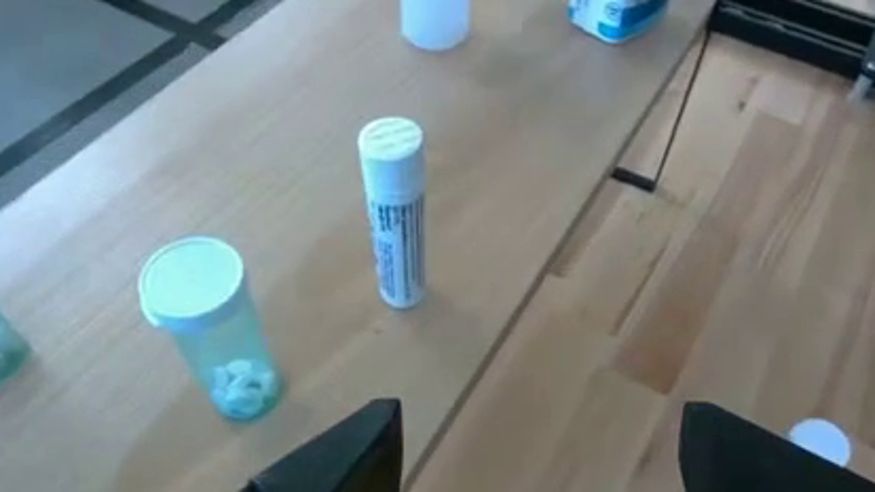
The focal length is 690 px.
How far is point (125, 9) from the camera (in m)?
1.980
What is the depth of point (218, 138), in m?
0.292
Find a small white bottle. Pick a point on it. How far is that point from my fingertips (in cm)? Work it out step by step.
Where the fingertips would meet: pixel (556, 435), depth ≈ 11.0 cm
Small white bottle: pixel (392, 134), depth ≈ 19.2 cm
Ahead = object depth - fingertip depth = 19.2 - 11.0 = 8.2 cm
Right of the fingertips ≈ -3.8 cm
Down from the fingertips ≈ -7.0 cm
Total distance = sqrt(ahead^2 + right^2 + down^2) = sqrt(8.2^2 + (-3.8)^2 + (-7.0)^2) = 11.4 cm
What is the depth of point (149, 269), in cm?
17.5
